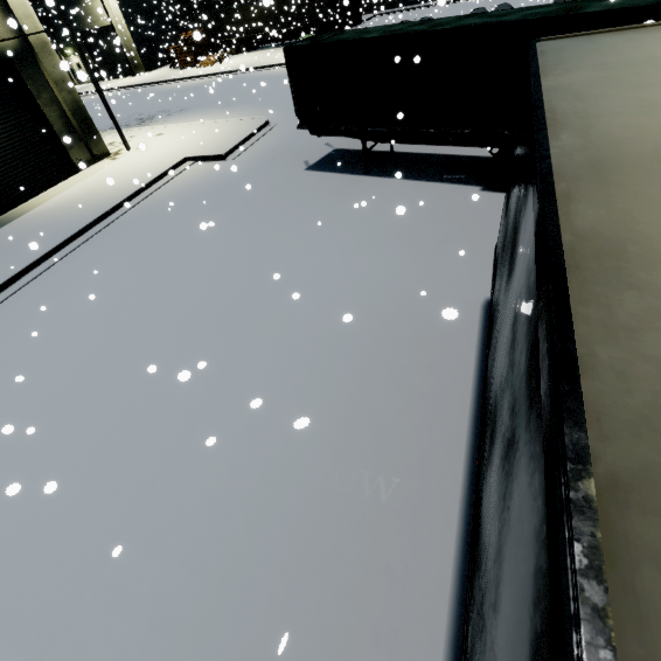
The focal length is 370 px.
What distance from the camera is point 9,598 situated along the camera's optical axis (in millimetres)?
4707

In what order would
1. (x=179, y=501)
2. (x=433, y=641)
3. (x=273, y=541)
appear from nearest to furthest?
(x=433, y=641) → (x=273, y=541) → (x=179, y=501)

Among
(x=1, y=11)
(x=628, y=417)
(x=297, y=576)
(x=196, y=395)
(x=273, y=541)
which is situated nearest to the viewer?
(x=628, y=417)

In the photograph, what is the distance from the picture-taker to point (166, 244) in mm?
11538

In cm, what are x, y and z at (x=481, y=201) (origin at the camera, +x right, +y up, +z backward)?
(412, 349, -1035)

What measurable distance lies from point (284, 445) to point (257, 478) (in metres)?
0.62

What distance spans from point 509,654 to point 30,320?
11843 mm

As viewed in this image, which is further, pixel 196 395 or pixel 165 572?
pixel 196 395

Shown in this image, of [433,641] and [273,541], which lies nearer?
[433,641]

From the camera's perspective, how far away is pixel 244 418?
6227 mm

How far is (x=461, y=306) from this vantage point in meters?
7.41

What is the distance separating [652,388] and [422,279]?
7.32 metres

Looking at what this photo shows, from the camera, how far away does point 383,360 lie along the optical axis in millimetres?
6692

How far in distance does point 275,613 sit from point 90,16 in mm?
56950

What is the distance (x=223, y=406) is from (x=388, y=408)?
2.86 meters

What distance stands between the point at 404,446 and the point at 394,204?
7.79m

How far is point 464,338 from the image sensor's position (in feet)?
22.3

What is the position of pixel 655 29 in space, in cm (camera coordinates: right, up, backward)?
(353, 325, -422)

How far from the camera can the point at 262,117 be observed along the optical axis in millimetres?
19872

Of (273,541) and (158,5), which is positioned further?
(158,5)

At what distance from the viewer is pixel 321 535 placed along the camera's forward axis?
4677 millimetres

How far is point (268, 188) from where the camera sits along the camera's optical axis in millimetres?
13486

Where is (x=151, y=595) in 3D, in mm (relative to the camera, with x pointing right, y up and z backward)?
(-2220, -3282, -4477)
